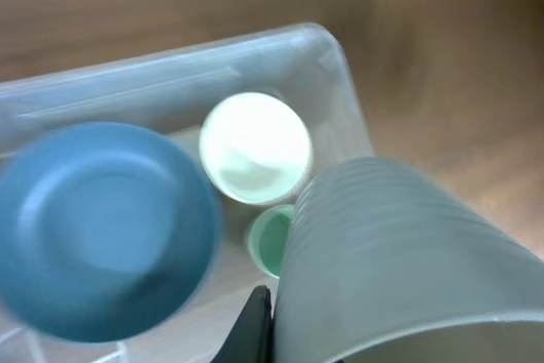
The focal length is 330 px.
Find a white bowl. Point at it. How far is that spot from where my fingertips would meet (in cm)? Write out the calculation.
Where the fingertips would meet: at (277, 303), depth ≈ 9.5 cm
White bowl: at (255, 143), depth ≈ 40.9 cm
Forward = object depth − fingertip depth = 40.9 − 9.5 = 31.4 cm
Right of the fingertips ≈ -3.0 cm
Down from the fingertips ≈ -8.5 cm
Total distance = √(forward² + right² + down²) = √(31.4² + (-3.0)² + (-8.5)²) = 32.7 cm
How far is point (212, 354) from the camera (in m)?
0.401
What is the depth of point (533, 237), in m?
0.598
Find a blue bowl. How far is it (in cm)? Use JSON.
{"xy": [100, 219], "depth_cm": 34.8}
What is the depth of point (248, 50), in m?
0.307
